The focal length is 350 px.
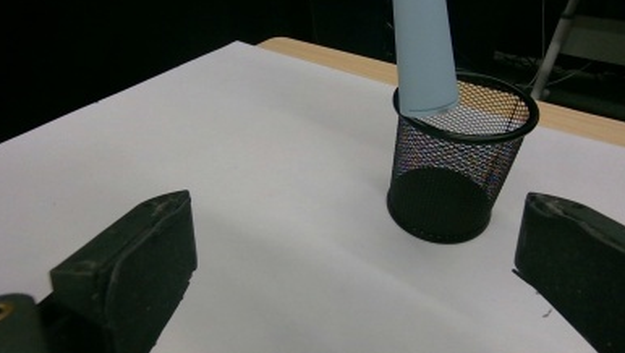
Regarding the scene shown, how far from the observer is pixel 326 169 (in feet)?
1.09

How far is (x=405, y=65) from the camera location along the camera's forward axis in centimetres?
19.7

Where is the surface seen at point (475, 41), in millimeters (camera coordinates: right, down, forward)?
(755, -627, 1611)

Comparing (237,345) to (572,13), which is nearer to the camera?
(237,345)

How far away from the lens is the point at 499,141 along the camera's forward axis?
0.635 ft

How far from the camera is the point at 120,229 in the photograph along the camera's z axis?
0.07 metres

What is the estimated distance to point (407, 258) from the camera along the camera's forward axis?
25.1 centimetres

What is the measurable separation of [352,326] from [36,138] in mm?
404

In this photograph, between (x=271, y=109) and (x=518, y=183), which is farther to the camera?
(x=271, y=109)

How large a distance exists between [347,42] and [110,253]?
1606mm

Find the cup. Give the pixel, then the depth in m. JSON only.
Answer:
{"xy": [457, 165], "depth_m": 0.211}

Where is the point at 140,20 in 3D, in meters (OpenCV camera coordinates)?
(-0.401, -0.364, 0.834)

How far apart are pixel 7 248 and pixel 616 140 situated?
58.5 cm

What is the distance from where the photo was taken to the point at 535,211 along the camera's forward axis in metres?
0.08

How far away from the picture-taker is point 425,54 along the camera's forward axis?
0.19 metres

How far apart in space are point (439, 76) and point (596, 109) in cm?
178.7

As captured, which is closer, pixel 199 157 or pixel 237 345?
pixel 237 345

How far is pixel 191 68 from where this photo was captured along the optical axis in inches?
20.55
